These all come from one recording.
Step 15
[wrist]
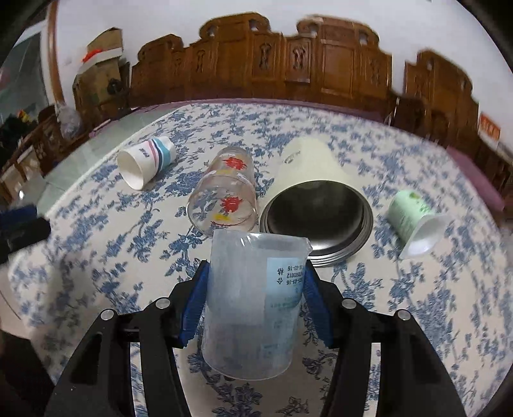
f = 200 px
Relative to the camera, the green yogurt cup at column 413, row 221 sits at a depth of 15 cm.
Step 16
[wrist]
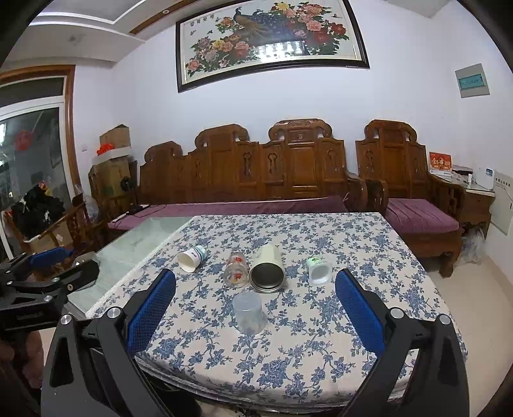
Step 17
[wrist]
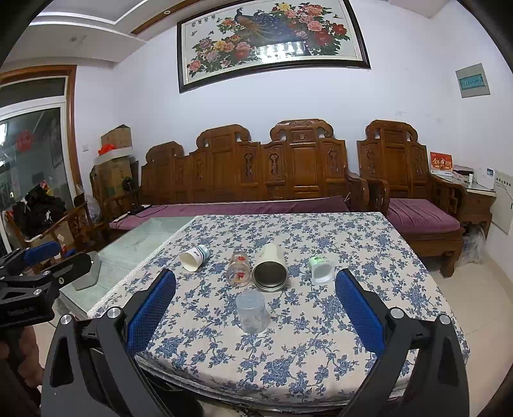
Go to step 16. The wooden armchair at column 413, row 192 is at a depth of 125 cm.
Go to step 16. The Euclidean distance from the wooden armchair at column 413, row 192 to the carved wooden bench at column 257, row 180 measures 138 cm.
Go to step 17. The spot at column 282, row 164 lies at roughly 157 cm from the camera.
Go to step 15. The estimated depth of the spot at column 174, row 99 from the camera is 130 cm.
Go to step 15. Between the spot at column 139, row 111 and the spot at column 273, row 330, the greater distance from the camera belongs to the spot at column 139, row 111.
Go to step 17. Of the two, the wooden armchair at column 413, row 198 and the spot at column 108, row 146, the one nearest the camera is the wooden armchair at column 413, row 198.
